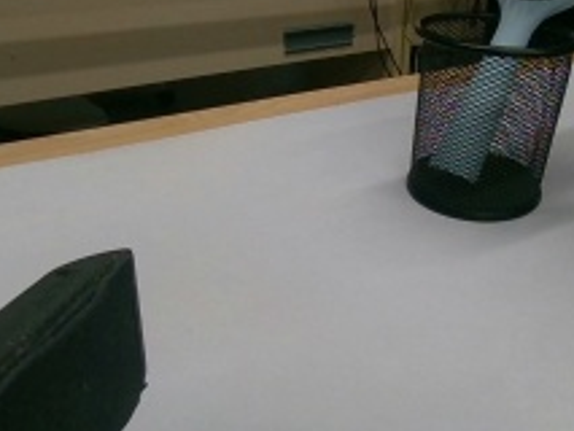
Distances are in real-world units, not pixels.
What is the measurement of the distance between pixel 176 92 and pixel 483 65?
1.58 m

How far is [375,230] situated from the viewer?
0.32 m

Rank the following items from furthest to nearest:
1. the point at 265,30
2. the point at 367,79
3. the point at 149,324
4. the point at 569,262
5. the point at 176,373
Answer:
1. the point at 367,79
2. the point at 265,30
3. the point at 569,262
4. the point at 149,324
5. the point at 176,373

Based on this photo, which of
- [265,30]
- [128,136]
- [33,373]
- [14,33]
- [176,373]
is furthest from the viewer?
[265,30]

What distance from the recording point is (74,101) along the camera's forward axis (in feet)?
5.57

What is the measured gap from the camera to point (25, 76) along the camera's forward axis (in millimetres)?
1349

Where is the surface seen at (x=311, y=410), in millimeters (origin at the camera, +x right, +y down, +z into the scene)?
(9, 73, 215)

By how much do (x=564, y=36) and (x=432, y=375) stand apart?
7.99 inches

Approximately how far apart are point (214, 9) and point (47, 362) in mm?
1479

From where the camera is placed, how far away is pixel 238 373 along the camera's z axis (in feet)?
0.77

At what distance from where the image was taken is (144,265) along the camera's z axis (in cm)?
30.1

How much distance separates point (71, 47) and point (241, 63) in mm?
405

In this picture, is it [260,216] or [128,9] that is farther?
[128,9]

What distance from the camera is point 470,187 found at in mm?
321

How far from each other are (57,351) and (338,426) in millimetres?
156

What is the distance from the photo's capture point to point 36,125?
1.70 metres

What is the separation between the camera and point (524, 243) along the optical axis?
0.30 meters

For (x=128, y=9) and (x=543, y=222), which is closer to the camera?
(x=543, y=222)

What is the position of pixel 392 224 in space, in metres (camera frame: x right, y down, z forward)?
(0.060, 0.005, 0.326)

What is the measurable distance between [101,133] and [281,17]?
1.13 meters

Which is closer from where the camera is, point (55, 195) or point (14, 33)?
point (55, 195)

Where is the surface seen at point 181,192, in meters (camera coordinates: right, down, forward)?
(-0.062, -0.014, 0.365)

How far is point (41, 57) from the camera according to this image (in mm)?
1342
